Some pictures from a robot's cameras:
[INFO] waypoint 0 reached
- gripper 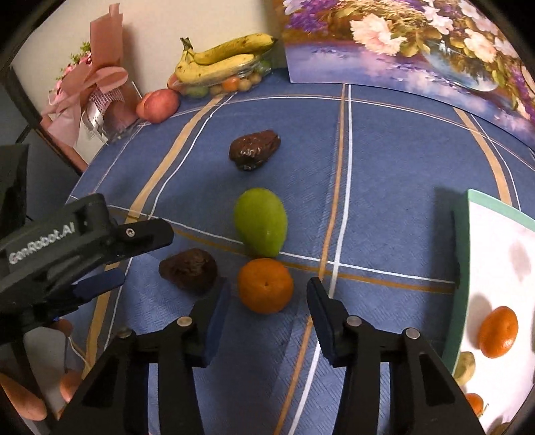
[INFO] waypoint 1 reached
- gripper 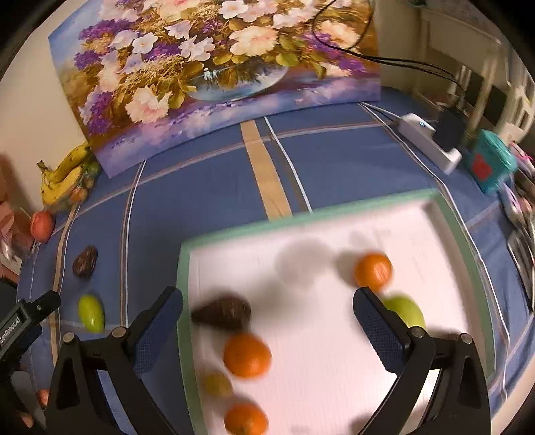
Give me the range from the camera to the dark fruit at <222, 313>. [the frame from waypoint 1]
14.7 cm
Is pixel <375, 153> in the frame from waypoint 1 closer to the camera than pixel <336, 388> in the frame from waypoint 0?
No
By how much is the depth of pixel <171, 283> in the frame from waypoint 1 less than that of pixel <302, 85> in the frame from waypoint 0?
6.9 cm
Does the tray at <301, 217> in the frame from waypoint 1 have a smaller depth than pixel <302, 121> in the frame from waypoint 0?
Yes
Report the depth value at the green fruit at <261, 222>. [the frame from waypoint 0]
13.2 cm
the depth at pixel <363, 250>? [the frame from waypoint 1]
18.1 cm
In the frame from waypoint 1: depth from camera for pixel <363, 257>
15.4 cm
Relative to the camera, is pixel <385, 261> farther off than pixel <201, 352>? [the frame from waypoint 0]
Yes
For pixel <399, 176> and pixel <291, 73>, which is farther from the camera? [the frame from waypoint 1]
Pixel <291, 73>
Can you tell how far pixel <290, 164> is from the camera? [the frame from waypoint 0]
18.5 cm
